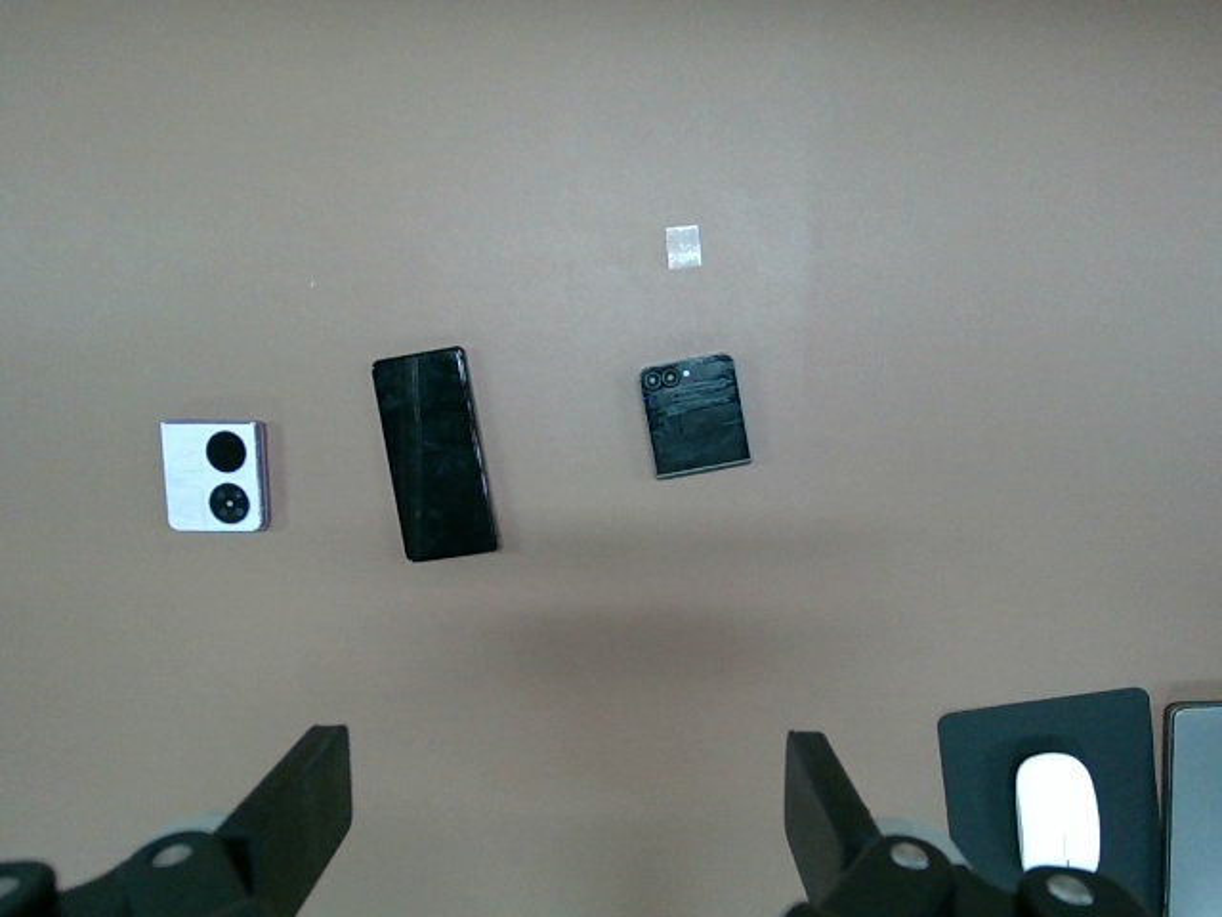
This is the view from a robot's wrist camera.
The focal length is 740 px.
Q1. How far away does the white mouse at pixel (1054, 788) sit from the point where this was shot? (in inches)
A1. 22.0 in

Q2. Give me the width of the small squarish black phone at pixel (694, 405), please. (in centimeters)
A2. 6.7 cm

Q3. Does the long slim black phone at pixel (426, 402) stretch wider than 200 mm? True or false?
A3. false

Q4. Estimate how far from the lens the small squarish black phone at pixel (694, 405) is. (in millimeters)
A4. 547 mm

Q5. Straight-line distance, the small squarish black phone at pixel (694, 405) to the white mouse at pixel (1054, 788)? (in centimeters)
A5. 40.1 cm

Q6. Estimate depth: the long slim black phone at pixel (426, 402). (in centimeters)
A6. 55.3 cm

